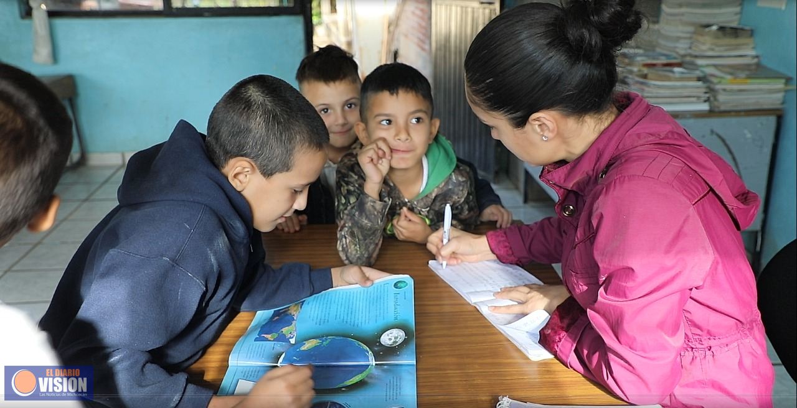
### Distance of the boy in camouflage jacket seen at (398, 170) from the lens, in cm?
around 206.0 cm

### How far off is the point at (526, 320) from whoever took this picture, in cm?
around 152.1 cm

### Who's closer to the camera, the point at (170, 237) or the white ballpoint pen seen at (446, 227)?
the point at (170, 237)

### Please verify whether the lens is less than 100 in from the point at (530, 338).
yep

